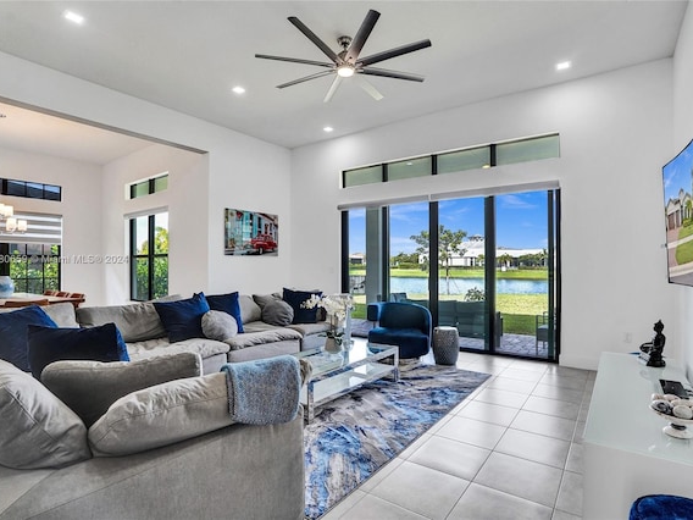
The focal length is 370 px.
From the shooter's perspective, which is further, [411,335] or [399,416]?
[411,335]

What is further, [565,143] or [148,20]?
[565,143]

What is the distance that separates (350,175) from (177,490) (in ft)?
18.7

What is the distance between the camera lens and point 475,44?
365cm

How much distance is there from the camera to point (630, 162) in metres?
4.00

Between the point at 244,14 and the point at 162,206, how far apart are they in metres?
4.43

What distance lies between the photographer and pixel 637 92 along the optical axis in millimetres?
3954

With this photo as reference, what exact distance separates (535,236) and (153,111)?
536 cm

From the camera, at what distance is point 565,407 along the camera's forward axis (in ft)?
10.5

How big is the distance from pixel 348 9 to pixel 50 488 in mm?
3616

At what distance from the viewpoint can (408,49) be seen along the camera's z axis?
9.94ft

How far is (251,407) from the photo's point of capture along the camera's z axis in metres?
1.45

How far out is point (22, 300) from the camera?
530 cm

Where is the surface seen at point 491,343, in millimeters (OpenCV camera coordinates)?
(2006, 1155, 5048)

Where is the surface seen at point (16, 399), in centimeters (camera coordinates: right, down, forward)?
(-96, 41, 112)

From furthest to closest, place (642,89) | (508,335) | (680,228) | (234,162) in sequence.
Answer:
(234,162), (508,335), (642,89), (680,228)

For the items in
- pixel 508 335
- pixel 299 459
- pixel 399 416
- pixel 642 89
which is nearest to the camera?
pixel 299 459

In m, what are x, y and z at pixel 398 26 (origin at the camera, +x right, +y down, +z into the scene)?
(0.48, -2.15, 3.41)

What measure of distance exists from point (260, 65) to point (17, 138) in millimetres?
5469

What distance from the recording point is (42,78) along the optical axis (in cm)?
420

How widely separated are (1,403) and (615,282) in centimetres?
503

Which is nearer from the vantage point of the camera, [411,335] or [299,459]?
[299,459]

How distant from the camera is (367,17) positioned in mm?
2668
